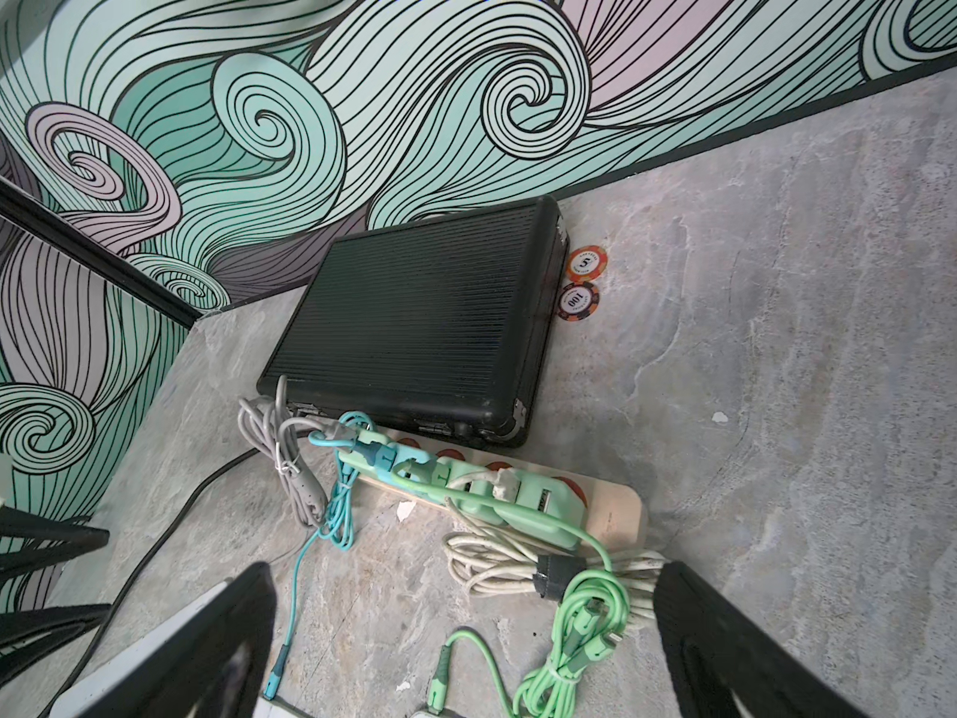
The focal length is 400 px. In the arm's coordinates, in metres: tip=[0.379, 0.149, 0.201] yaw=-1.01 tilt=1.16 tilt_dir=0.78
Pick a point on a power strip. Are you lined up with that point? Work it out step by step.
Power strip: at (612, 507)
Going straight down, the gripper lands at: (593, 637)
Gap right in the picture ≈ 0.017 m
Gap up in the picture ≈ 0.063 m
Picture right, in the arm's axes = (cos(yaw), sin(yaw)) = (cos(-1.01), sin(-1.01)) = (0.532, -0.847)
Picture up, in the arm's axes = (-sin(yaw), cos(yaw)) = (0.847, 0.532)
Move = gap right × picture right + gap up × picture up = 0.017 × (0.532, -0.847) + 0.063 × (0.847, 0.532) = (0.062, 0.019) m
Goal = tip + move = (0.379, 0.149) + (0.062, 0.019) = (0.441, 0.168) m
Length of the move = √(0.062² + 0.019²) = 0.065 m
Lined up (within 0.02 m)? 0.065 ≥ 0.02, so no
